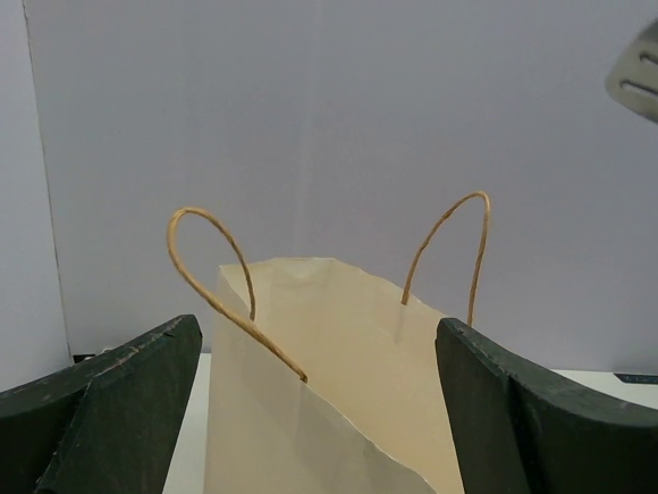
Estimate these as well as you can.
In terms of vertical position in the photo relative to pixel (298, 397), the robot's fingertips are further up.
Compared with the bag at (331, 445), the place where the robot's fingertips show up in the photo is higher.
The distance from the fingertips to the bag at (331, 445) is 10.3 cm.
